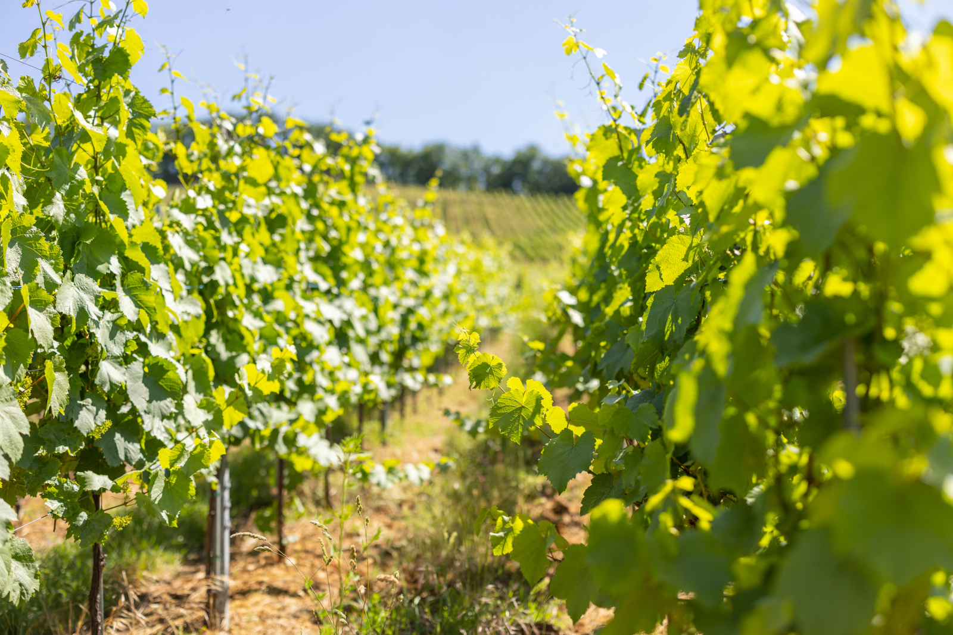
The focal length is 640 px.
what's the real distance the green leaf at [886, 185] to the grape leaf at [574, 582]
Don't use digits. Sixty-nine centimetres
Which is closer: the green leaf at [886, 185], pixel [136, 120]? The green leaf at [886, 185]
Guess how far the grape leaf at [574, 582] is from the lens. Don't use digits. Ninety-eight centimetres
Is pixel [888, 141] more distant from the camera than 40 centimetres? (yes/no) Yes
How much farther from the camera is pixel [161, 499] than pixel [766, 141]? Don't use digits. Sixty centimetres
